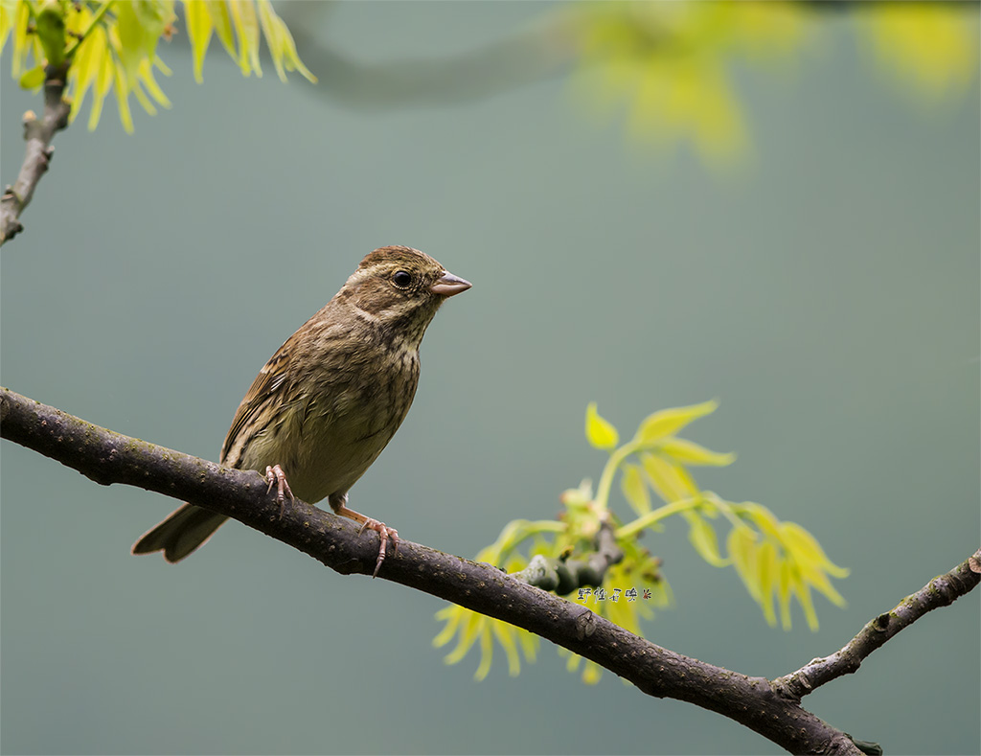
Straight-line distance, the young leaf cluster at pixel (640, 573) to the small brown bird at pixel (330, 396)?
Approximately 13.2 centimeters.
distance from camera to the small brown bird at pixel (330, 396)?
Approximately 41.2 centimeters.
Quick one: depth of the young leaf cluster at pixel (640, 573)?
Approximately 46.5 centimeters.
